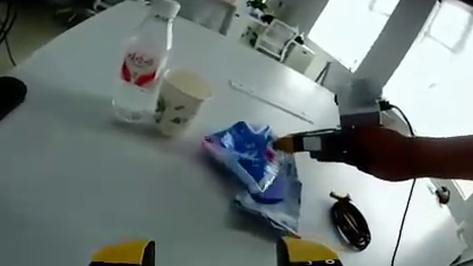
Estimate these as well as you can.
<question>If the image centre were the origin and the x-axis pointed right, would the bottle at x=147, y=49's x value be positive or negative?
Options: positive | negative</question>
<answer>negative</answer>
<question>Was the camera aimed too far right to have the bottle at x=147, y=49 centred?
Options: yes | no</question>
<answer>yes</answer>
